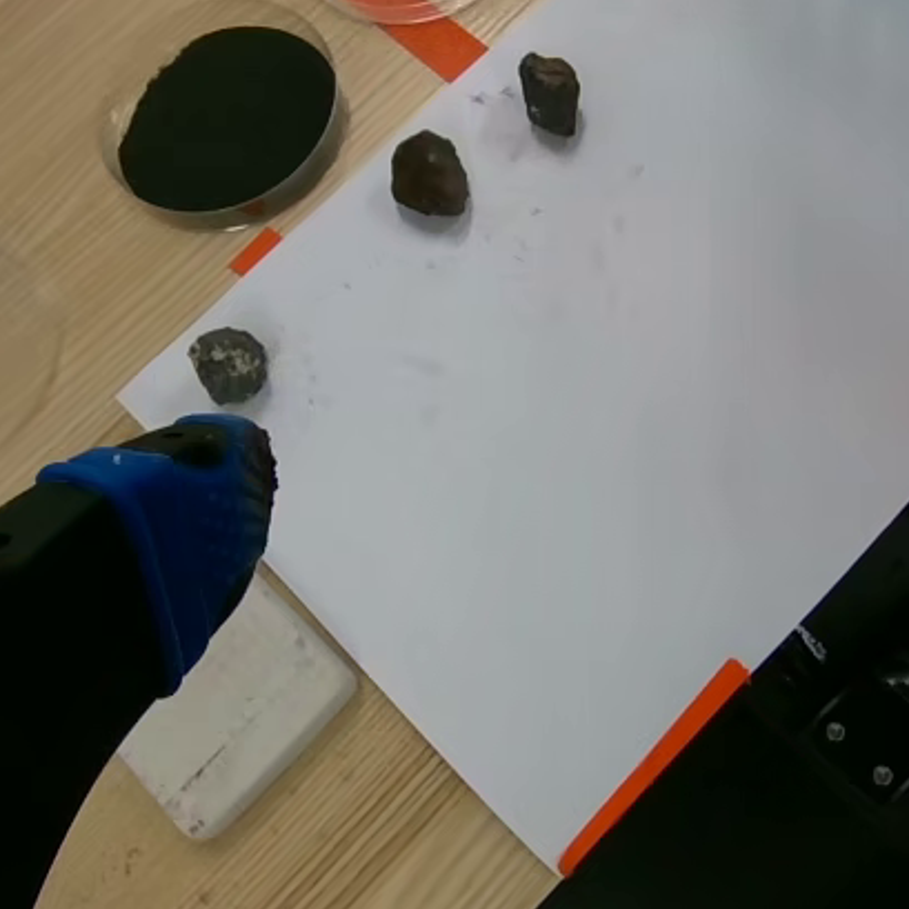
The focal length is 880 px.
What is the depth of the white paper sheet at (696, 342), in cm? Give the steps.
Actual size: about 20.9 cm
Edges: (447, 87), (879, 528)
Size in the image = sqrt((879 - 447)^2 + (528 - 87)^2) = 617 px
Distance from the camera = focal length * actual size / size in the image = 880 * 20.9 / 617 = 29.8 cm
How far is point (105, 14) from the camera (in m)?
0.34
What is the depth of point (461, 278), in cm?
29.0
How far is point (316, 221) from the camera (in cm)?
30.1
